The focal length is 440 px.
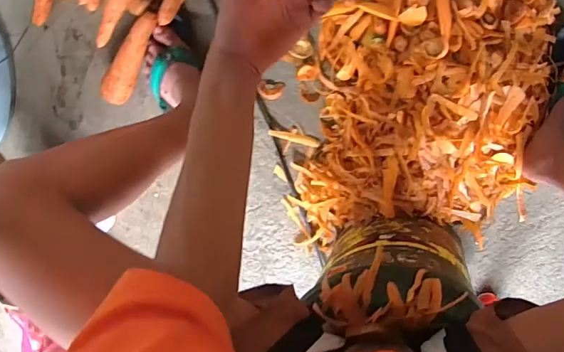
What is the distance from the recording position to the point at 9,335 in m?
1.384

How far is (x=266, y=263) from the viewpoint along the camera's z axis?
0.879 metres

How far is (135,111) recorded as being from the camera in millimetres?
837

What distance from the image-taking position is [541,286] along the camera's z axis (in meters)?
0.724

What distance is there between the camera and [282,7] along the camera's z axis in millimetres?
408

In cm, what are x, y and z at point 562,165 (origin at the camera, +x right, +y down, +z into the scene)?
(39.0, -0.9, 52.4)

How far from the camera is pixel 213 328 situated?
318 millimetres

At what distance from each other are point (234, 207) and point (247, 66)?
13.4 centimetres

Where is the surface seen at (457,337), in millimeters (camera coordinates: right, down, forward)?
(188, 175, 423)

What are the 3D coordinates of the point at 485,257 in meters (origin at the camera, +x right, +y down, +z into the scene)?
(0.376, 0.155, 0.743)

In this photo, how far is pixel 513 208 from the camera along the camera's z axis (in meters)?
0.702

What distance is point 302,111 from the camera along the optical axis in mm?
762

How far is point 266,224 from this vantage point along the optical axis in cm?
84.5

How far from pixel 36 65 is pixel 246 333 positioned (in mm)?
799
